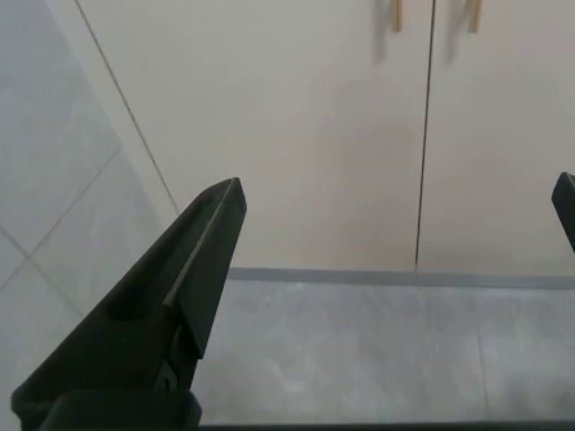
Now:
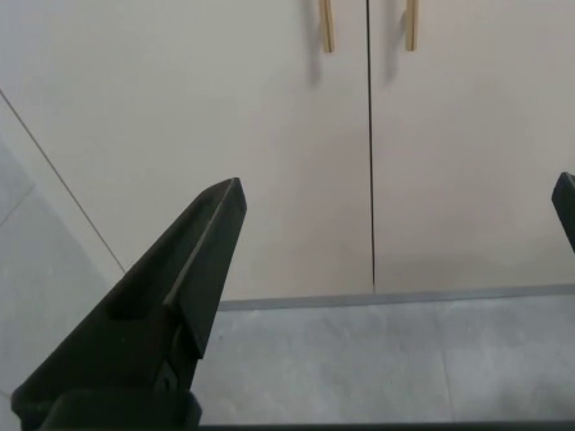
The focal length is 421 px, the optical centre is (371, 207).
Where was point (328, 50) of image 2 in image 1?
[395, 30]
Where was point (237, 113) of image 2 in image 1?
[306, 87]
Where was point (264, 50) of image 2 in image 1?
[336, 28]
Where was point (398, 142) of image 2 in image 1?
[452, 122]
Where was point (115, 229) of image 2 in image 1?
[184, 191]
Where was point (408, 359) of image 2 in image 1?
[444, 339]
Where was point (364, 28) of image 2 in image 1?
[430, 10]
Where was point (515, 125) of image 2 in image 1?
[567, 111]
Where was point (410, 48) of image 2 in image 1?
[473, 30]
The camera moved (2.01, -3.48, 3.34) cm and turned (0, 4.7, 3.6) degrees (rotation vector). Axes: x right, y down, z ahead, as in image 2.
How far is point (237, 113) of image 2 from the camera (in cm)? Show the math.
Same point in image 1: (306, 87)
Lens distortion: small
With the camera's turn undone = (306, 87) rotated by (0, -4.7, -3.6) degrees = (263, 90)
Parallax in x = 263 - 237 = 26 px
Pixels from centre = 263 - 371 = -108 px
Depth = (focal length * move right - pixels from centre * move ahead) / parallax = (421 * 2.01 - (-108) * 3.34) / 26 = (846.21 - (-360.72)) / 26 = 1206.93 / 26 = 46.4 cm
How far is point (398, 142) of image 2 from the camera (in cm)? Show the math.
Same point in image 1: (452, 122)
Lens distortion: small
With the camera's turn undone = (452, 122) rotated by (0, -4.7, -3.6) degrees = (411, 119)
Parallax in y = 119 - 142 = -23 px
Pixels from centre = 119 - 207 = -88 px
Depth = (focal length * move down - pixels from centre * move ahead) / parallax = (421 * (-3.48) - (-88) * 3.34) / (-23) = (-1465.08 - (-293.92)) / (-23) = -1171.16 / (-23) = 50.9 cm
